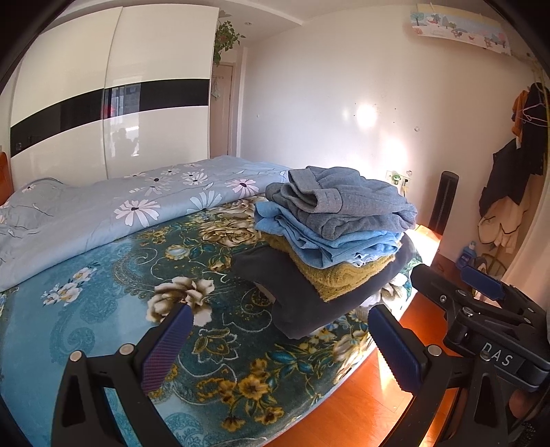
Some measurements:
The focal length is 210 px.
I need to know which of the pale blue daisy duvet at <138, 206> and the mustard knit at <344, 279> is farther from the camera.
pale blue daisy duvet
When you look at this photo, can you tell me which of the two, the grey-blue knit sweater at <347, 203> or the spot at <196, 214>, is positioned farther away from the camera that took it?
spot at <196, 214>
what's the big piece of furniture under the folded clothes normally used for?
It's a bed, used for sleeping on.
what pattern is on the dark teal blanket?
It has a floral pattern with cream and yellow flowers.
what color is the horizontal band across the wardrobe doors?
The band is black.
